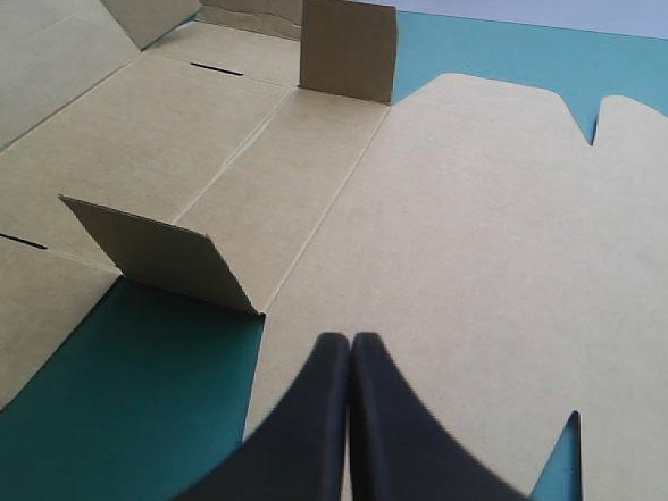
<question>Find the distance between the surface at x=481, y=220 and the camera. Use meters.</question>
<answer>I'd estimate 0.409 m.</answer>
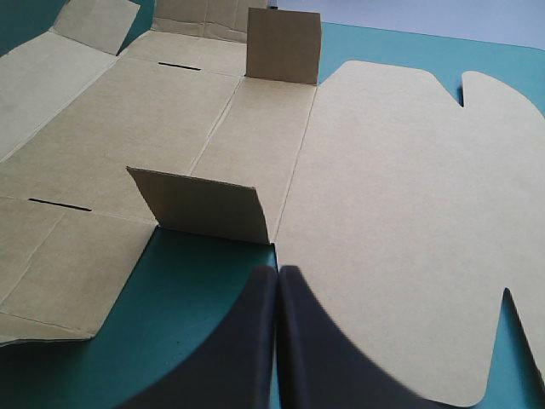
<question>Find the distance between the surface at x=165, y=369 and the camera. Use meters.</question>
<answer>I'd estimate 0.264 m.</answer>
